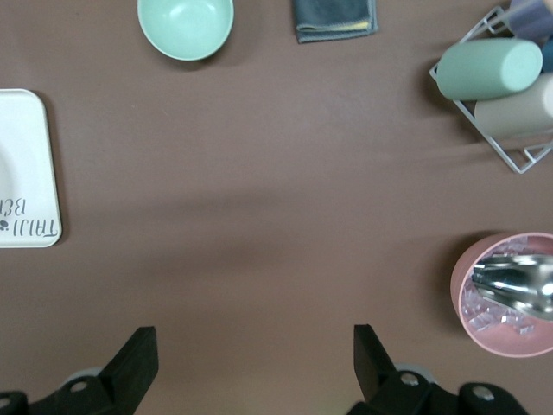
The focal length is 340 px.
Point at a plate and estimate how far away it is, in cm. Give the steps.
Position in the image: (29, 207)
Edges: (30, 92), (30, 246)
Apparent span = 246 - 92 = 154 px
Actual span: about 26.3 cm
Distance = focal length * actual span / apparent span = 340 * 26.3 / 154 = 58.1 cm
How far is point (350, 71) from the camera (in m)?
0.53
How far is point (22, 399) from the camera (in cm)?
9.8
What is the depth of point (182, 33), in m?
0.51
